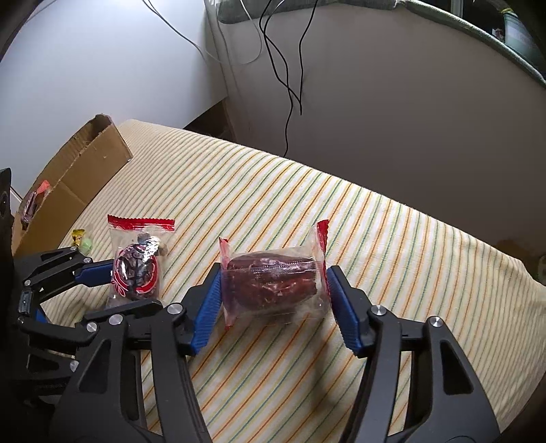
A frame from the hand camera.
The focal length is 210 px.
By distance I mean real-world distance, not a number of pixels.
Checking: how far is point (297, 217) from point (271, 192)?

3.3 cm

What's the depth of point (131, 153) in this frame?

24.2 cm

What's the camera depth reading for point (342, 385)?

8.9 cm

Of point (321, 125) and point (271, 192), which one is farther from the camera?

point (321, 125)

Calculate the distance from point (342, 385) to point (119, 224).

18.4 cm

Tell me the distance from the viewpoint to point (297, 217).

15.8 cm

